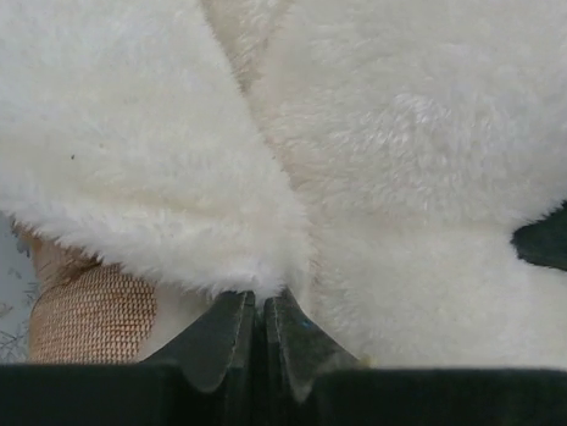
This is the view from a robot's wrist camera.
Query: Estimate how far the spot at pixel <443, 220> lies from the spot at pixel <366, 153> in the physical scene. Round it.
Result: Roughly 3 cm.
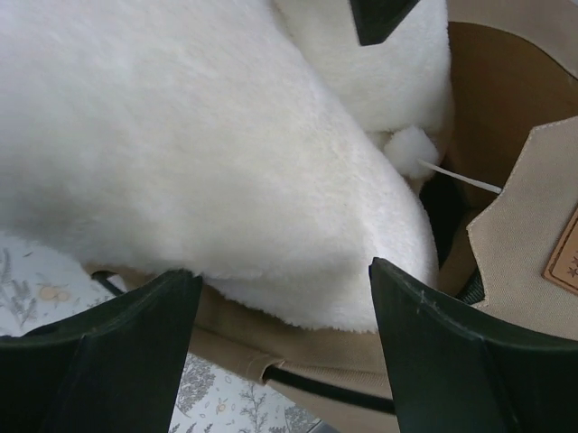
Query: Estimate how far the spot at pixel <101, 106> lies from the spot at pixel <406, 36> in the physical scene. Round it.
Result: Roughly 21 cm.
